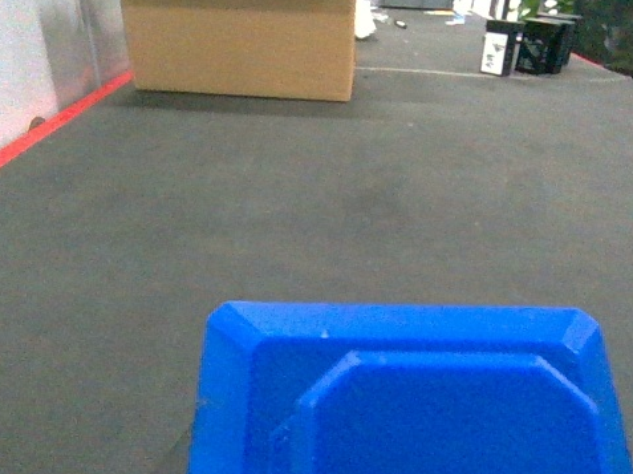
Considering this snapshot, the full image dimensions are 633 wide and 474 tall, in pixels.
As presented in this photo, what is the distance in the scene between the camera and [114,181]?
74.6 cm

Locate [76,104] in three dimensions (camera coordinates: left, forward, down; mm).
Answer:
(472, 1082, -260)

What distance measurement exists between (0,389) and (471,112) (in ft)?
3.24

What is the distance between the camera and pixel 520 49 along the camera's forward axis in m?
1.51

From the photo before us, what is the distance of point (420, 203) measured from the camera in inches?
27.76

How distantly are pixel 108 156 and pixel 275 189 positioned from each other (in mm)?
286

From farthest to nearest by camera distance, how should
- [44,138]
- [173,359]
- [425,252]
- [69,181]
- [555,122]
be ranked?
1. [555,122]
2. [44,138]
3. [69,181]
4. [425,252]
5. [173,359]

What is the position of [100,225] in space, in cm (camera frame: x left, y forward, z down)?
(25.2, 63.2, -1.3)

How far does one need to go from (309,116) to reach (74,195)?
1.606ft

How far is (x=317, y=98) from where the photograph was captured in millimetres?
1138

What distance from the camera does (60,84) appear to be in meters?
1.04

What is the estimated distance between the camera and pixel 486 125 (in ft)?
3.40

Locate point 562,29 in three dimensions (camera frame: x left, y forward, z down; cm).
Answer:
(-65.8, 145.5, -55.5)

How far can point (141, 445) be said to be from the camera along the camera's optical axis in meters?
0.35

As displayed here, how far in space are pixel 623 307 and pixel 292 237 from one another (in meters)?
0.35

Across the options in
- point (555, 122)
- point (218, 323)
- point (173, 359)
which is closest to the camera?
point (218, 323)

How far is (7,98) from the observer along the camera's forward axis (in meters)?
0.87

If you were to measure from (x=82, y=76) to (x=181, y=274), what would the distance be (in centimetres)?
78.0

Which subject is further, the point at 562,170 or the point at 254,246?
the point at 562,170

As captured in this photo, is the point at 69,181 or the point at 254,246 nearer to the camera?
the point at 254,246

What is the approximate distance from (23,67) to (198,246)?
56.3 centimetres

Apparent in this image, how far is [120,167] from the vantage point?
0.79 m
